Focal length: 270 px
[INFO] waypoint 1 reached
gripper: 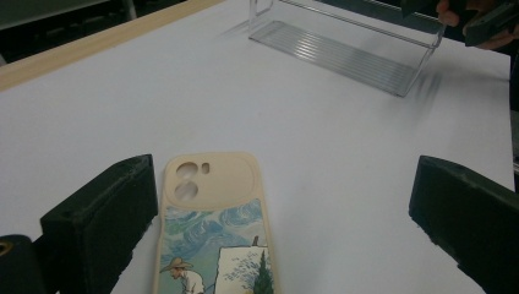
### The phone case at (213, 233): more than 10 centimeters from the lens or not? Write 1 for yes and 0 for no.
1

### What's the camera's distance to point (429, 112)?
33.4 centimeters.

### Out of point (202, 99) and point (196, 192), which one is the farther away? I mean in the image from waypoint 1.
Point (202, 99).

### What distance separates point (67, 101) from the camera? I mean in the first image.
28.9 centimeters.

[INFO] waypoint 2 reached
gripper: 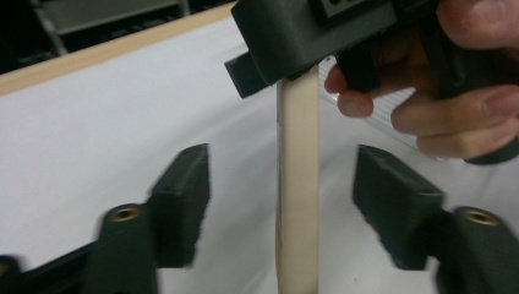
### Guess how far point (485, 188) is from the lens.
22.3 centimeters.

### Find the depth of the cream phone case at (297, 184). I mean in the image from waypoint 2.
7.2 centimeters.

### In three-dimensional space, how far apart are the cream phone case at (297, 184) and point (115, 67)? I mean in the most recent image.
34.8 centimeters.

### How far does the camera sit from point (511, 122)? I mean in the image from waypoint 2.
11.8 centimeters.

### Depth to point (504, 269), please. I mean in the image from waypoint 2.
5.0 centimeters.

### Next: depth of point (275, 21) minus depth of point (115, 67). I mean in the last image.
-27.7 centimeters.

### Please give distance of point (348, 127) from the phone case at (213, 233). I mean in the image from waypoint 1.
19.1 centimeters.

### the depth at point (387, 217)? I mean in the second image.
7.9 centimeters.

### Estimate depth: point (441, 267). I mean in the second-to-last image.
20.1 centimeters.

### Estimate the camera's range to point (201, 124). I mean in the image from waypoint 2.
26.8 centimeters.

